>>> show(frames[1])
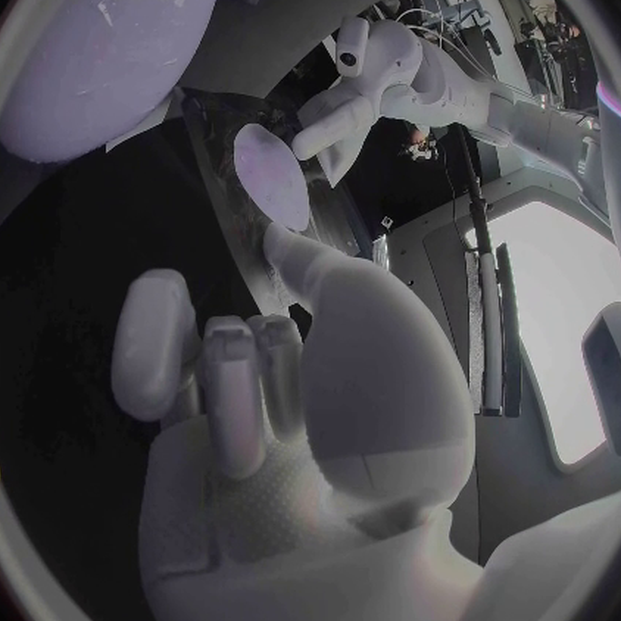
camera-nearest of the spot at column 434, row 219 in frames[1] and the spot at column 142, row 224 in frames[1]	The spot at column 142, row 224 in frames[1].
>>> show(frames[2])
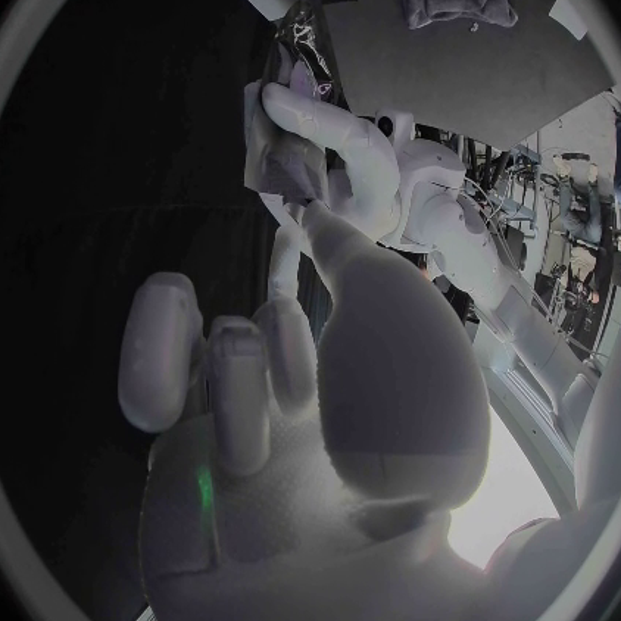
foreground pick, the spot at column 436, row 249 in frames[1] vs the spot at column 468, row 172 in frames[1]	The spot at column 468, row 172 in frames[1].
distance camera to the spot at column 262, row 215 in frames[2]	0.89 m.
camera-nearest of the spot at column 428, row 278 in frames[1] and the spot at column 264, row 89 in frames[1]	The spot at column 264, row 89 in frames[1].
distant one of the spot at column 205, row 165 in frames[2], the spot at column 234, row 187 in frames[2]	The spot at column 234, row 187 in frames[2].
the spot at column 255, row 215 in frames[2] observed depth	0.84 m.
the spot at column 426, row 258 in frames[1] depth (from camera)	2.05 m.
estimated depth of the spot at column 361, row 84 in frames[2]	0.37 m.
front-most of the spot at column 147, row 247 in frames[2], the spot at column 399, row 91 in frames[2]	The spot at column 399, row 91 in frames[2].
